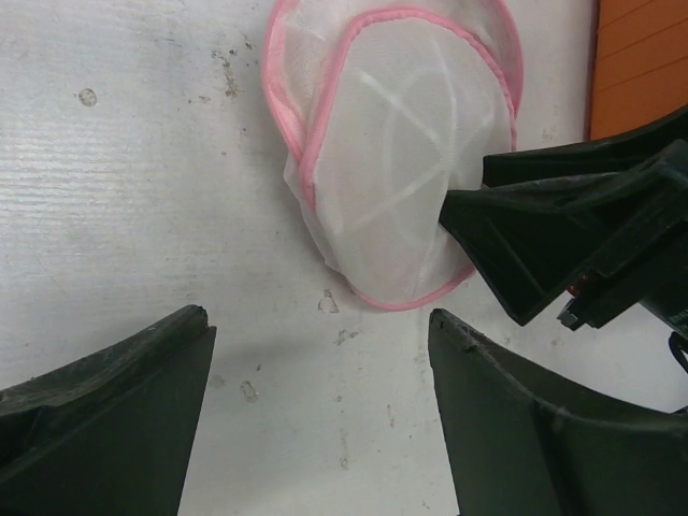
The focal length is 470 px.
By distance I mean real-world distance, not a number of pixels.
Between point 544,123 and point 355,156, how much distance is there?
21.0cm

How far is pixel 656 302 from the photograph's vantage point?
0.637ft

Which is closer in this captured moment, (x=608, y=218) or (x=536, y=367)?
(x=536, y=367)

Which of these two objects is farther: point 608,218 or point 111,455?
point 608,218

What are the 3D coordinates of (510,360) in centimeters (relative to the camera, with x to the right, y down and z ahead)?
(3.5, 2.2, 9.8)

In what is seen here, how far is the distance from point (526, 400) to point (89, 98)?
0.625ft

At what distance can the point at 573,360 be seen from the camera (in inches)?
14.48

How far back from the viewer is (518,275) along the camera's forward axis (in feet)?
0.733

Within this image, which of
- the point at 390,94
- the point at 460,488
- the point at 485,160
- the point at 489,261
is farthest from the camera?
the point at 485,160

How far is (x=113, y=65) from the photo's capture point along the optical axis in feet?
0.616

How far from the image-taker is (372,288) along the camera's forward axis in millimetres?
233

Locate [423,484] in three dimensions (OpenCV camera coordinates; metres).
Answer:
(0.048, 0.138, 0.281)

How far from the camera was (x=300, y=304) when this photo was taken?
235 millimetres

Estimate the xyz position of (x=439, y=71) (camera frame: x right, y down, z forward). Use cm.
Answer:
(4.5, -8.9, 22.3)

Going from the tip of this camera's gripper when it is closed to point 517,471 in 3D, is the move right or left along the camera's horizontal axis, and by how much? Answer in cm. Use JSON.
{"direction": "right", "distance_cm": 3.7}

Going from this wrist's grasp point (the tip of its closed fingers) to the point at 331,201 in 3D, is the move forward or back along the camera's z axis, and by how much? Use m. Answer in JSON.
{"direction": "forward", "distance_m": 0.051}

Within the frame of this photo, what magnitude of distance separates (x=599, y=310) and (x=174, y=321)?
17.6 cm

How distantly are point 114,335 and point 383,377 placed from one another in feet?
0.473

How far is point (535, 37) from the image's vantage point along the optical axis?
0.340 m

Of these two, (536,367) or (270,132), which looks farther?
(270,132)

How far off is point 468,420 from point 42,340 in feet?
0.524

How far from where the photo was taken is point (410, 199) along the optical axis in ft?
0.734

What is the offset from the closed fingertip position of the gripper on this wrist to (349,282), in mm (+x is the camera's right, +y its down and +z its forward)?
(12, -7, 78)

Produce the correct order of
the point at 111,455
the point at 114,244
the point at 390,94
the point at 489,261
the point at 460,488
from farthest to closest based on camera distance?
the point at 489,261 > the point at 390,94 > the point at 114,244 > the point at 460,488 > the point at 111,455

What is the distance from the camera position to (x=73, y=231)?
0.590 feet

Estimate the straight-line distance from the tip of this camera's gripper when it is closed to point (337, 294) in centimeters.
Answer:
9.8

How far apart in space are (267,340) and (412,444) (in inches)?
4.64
